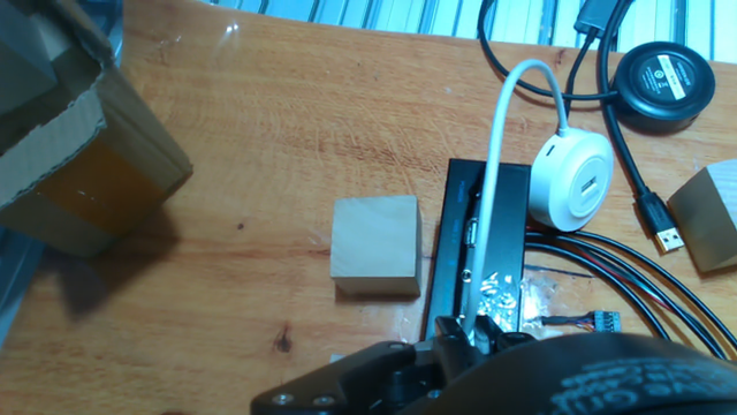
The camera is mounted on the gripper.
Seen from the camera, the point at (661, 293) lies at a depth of 11.6 inches.
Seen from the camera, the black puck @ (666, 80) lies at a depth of 13.3 inches.
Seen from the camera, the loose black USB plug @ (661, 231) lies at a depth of 12.4 inches.
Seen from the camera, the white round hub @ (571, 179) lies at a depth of 11.3 inches.
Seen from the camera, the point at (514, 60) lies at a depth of 15.0 inches.
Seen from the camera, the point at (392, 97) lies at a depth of 15.1 inches.
